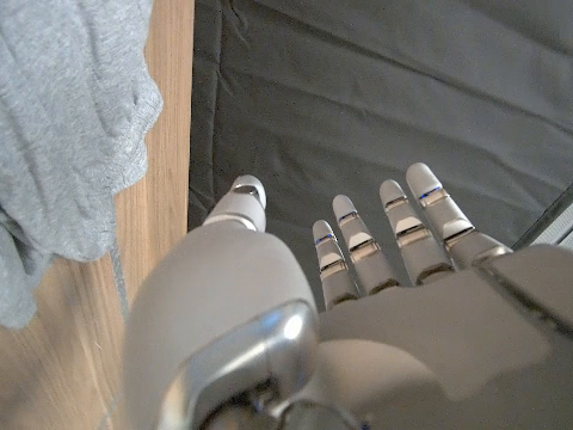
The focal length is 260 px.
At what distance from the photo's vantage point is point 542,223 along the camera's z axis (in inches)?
21.50

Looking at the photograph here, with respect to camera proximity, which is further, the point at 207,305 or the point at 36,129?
the point at 36,129

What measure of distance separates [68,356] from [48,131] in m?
0.305

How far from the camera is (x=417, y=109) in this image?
19.15 inches

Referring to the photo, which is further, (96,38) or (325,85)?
(325,85)

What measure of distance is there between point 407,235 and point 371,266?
0.022 metres

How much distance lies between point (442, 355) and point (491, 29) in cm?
55.4

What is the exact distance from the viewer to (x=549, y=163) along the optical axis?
1.590 feet

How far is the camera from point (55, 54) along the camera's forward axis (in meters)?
0.200

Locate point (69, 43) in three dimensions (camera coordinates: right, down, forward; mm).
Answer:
(-148, -108, 205)

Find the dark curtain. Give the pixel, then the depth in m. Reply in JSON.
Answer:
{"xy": [407, 96], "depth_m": 0.478}

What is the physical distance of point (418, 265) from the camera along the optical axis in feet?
0.331

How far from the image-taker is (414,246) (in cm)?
10.8

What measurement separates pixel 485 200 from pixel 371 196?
248mm

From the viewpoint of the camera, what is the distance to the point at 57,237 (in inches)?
9.61

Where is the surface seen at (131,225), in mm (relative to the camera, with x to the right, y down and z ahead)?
(-246, 16, 453)

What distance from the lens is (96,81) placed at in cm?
23.4

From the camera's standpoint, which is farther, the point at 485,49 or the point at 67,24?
the point at 485,49
